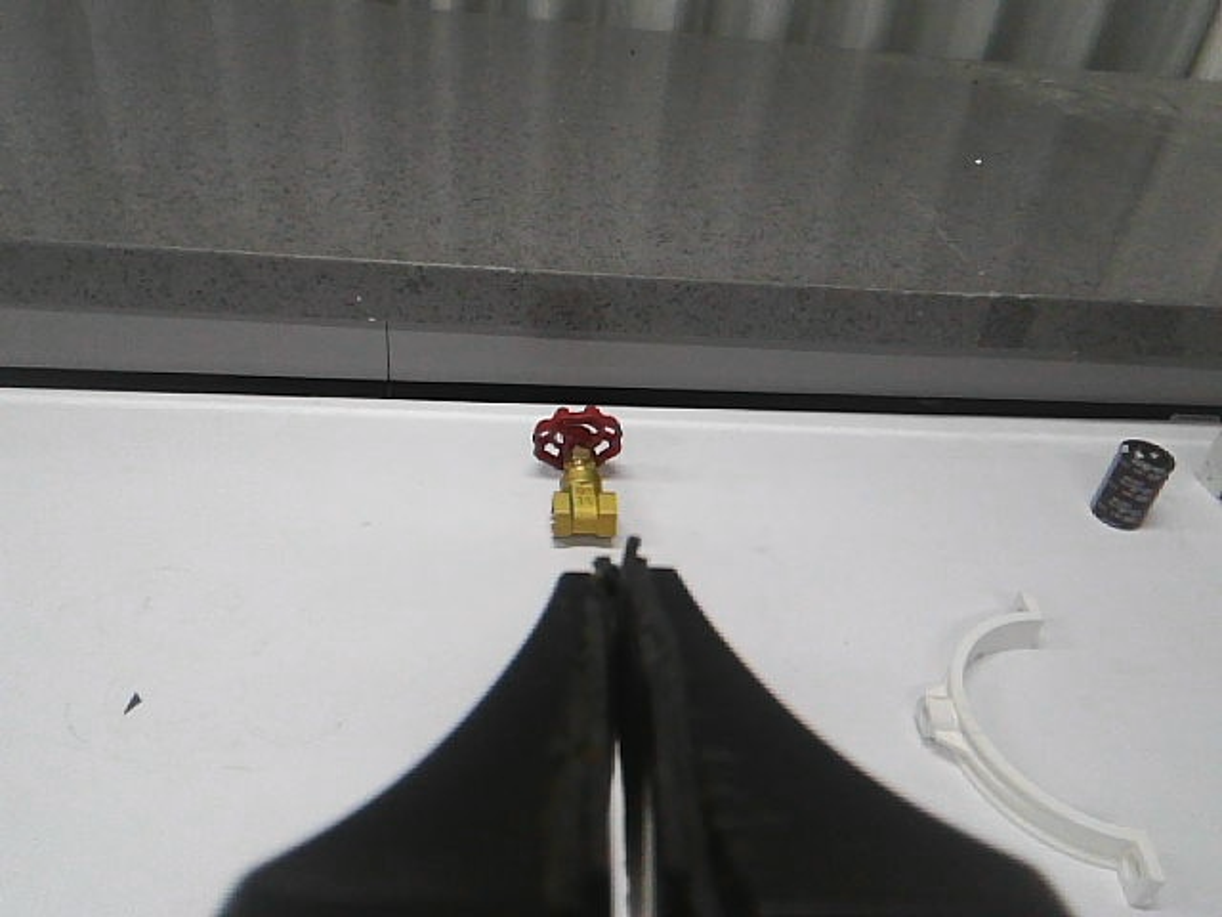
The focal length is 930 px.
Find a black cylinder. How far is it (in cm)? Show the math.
Position in the image: (1142, 467)
Edges: (1112, 526), (1153, 444)
Apparent size = √((1153 - 1112)² + (526 - 444)²) = 92 px
Actual size ≈ 5.3 cm
Distance = focal length × actual size / apparent size = 930 × 5.3 / 92 = 53.6 cm
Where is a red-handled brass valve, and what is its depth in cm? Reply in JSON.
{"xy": [575, 440], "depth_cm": 53.2}
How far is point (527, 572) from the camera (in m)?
0.481
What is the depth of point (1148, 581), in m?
0.525
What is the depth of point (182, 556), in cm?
46.7
